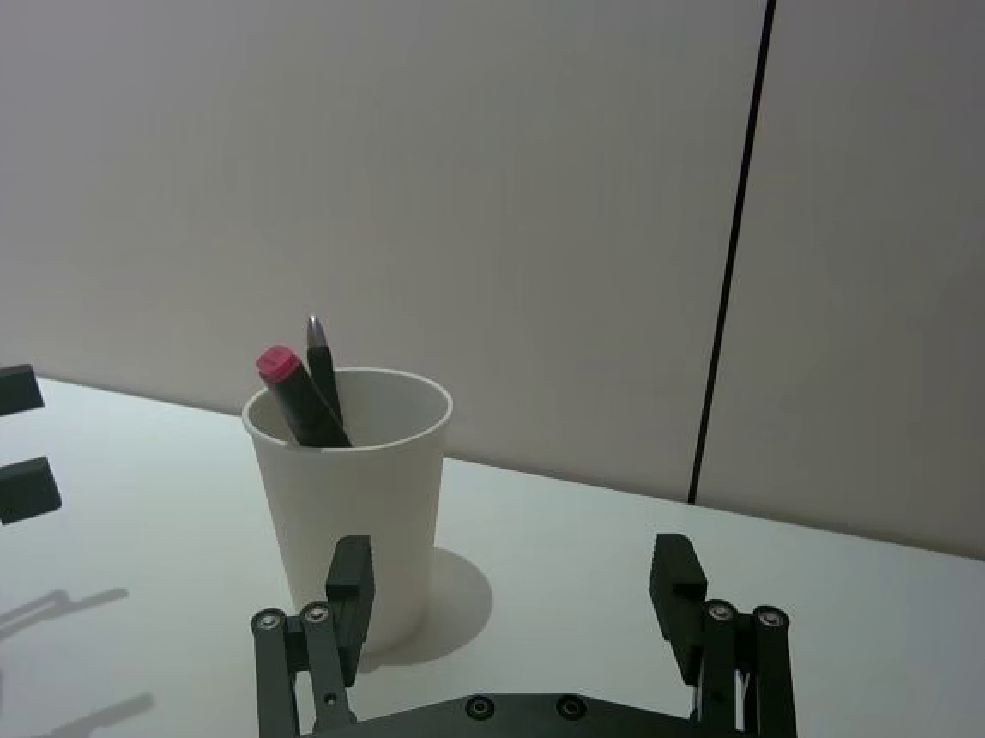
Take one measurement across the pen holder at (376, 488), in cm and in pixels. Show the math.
True span ≈ 13.0 cm
Opposite edges: (336, 371), (408, 634)
Span in pixels = √((408 − 336)² + (634 − 371)²) = 273 px
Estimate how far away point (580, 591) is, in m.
0.356
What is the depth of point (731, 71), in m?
0.344
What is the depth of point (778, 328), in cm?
38.4
